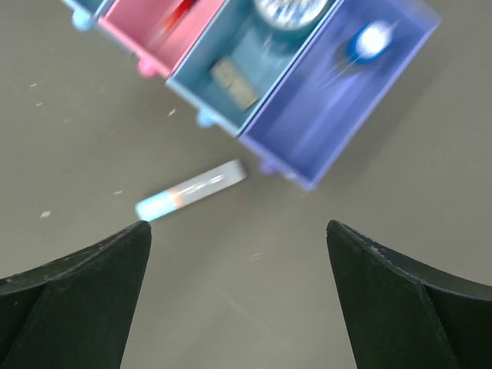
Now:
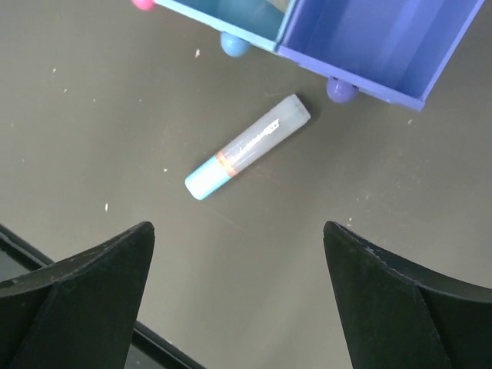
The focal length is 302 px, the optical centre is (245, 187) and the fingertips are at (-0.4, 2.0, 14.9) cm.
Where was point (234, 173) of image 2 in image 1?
[180, 207]
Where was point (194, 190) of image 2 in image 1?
[143, 213]
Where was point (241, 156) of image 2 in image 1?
[189, 194]
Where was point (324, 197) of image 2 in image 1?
[238, 236]
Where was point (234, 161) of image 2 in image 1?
[183, 196]
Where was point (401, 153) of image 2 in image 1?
[294, 215]
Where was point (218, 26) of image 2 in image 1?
[199, 105]
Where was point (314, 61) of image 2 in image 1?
[260, 145]
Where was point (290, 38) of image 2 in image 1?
[248, 130]
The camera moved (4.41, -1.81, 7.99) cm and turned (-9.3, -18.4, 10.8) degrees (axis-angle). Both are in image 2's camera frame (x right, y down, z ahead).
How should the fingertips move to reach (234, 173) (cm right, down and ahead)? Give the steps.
In image 1: (180, 207)
Lens distortion: small
Corrected for the turn = (180, 207) rotated by (9.3, 18.4, -10.8) degrees = (278, 160)
Shift in x = 278 - 234 = 44 px
Pixels from centre = 278 - 245 = 33 px
Depth = (focal length * move right - pixels from centre * move ahead) / shift = (302 * 4.41 - 33 * 7.99) / 44 = (1331.82 - 263.67) / 44 = 1068.15 / 44 = 24.3 cm
Right of the camera = (x - centre x) * depth / focal length = (234 - 245) * 24.3 / 302 = -0.9 cm
Down from the camera = (y - centre y) * depth / focal length = (173 - 187) * 24.3 / 302 = -1.1 cm
Offset = (right, down, depth) - fingertips = (-0.9, -1.1, 24.3) - (-0.4, 2.0, 14.9) = (-0.5, -3.1, 9.4) cm
If I closed now, would that point be between the fingertips? no
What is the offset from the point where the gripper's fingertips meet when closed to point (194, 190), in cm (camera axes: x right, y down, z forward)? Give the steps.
In image 1: (143, 213)
Lens distortion: small
Corrected for the turn = (143, 213) rotated by (9.3, 18.4, -10.8) degrees = (245, 172)
Shift in x = 245 - 194 = 51 px
Pixels from centre = 245 - 245 = 0 px
Depth = (focal length * move right - pixels from centre * move ahead) / shift = (302 * 4.41 - 0 * 7.99) / 51 = (1331.82 - 0) / 51 = 1331.82 / 51 = 26.1 cm
Right of the camera = (x - centre x) * depth / focal length = (194 - 245) * 26.1 / 302 = -4.4 cm
Down from the camera = (y - centre y) * depth / focal length = (190 - 187) * 26.1 / 302 = 0.3 cm
Offset = (right, down, depth) - fingertips = (-4.4, 0.3, 26.1) - (-0.4, 2.0, 14.9) = (-4.0, -1.7, 11.2) cm
If I closed now, would that point be between the fingertips? no
